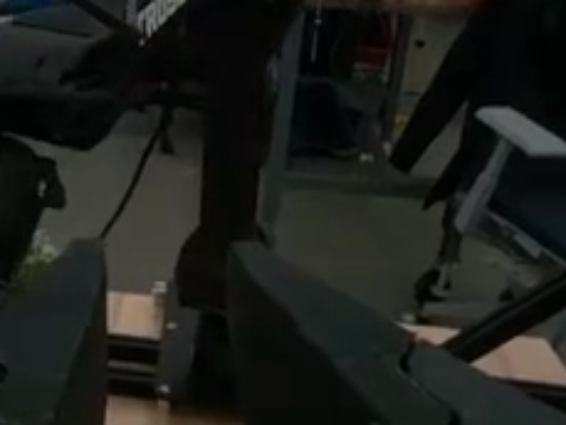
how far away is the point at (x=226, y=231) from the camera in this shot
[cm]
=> 70 cm.
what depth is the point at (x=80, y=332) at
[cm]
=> 8 cm.
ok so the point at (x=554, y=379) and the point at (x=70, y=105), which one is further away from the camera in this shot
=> The point at (x=554, y=379).
